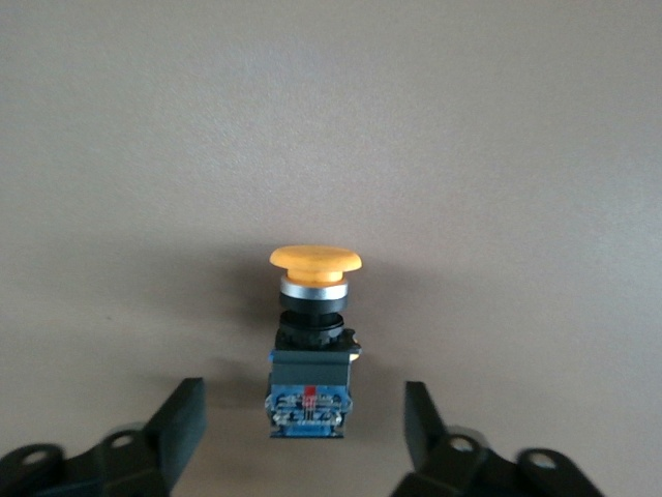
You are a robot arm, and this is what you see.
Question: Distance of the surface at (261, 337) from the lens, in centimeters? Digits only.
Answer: 18.9

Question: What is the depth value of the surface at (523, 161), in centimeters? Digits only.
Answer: 19.1

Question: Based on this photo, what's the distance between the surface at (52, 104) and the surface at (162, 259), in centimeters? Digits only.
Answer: 8.0

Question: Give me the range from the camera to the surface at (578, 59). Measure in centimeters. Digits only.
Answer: 18.9

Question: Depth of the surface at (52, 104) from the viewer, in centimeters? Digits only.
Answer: 17.0

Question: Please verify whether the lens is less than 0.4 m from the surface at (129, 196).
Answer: Yes

